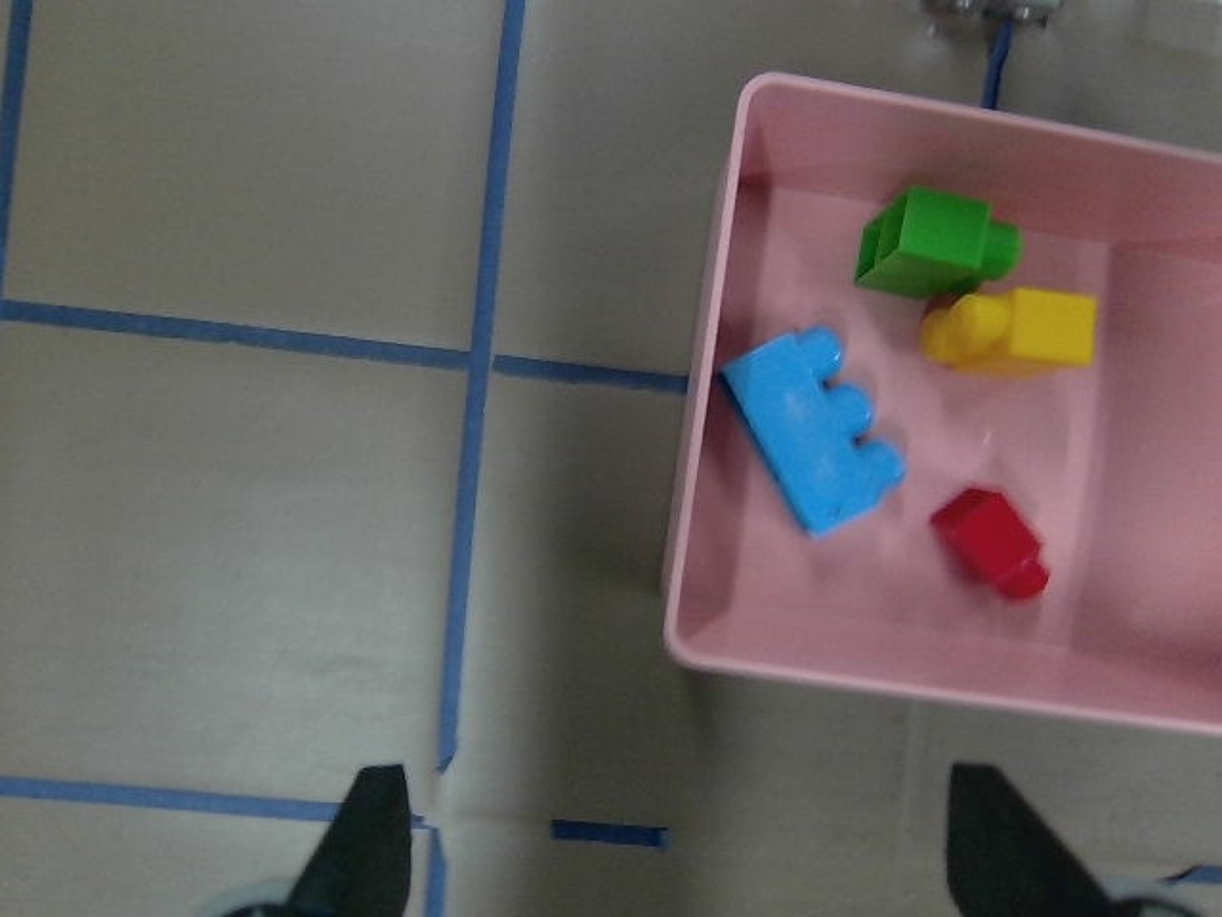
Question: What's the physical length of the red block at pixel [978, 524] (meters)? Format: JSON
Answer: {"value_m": 0.058}

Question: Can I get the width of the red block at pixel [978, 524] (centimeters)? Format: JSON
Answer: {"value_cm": 3.3}

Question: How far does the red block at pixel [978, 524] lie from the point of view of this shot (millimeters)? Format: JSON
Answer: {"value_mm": 424}

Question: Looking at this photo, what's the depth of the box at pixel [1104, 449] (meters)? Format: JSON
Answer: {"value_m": 0.463}

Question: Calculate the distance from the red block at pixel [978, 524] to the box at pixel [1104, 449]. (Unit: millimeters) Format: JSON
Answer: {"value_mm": 98}

